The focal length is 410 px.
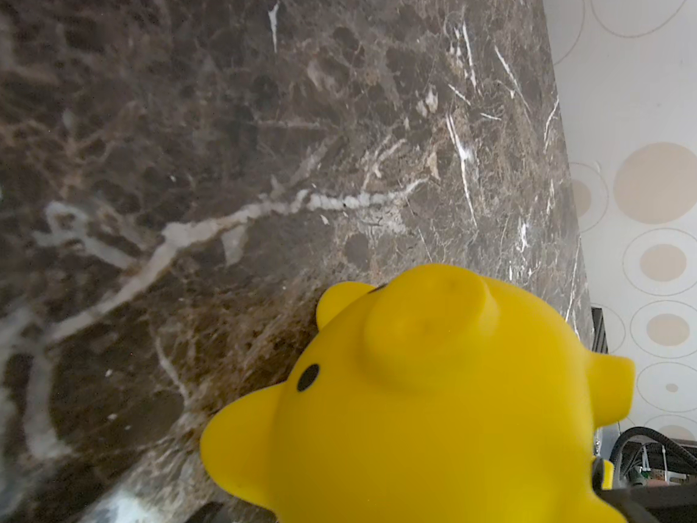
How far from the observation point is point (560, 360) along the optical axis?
9.1 cm

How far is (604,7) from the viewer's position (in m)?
0.452

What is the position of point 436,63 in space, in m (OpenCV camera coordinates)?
(0.055, -0.111, 0.248)

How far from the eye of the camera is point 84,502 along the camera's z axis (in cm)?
10.6

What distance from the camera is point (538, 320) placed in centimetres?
10.0

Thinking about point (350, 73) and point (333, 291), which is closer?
point (333, 291)

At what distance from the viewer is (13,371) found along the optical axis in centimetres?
10.0

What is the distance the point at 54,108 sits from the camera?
0.365 ft

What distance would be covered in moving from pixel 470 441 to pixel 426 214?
0.532 feet

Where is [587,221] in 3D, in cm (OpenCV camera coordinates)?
(35.8, -5.7, 56.4)

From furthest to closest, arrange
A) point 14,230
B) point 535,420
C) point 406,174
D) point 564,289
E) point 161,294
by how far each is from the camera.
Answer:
1. point 564,289
2. point 406,174
3. point 161,294
4. point 14,230
5. point 535,420

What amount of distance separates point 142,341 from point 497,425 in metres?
0.093

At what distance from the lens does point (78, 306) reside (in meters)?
0.110

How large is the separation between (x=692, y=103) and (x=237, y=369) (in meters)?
0.575

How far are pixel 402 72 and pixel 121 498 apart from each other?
0.204 metres

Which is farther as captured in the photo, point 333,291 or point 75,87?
point 333,291

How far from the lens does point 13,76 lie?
106 millimetres

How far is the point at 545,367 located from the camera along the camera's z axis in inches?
3.46

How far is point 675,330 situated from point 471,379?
2.220 feet

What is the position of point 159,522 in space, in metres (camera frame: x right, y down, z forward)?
(-0.049, 0.066, 0.116)

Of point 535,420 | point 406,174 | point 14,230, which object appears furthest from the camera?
point 406,174

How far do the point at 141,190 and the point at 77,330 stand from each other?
0.120ft

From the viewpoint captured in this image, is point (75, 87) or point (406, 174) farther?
point (406, 174)
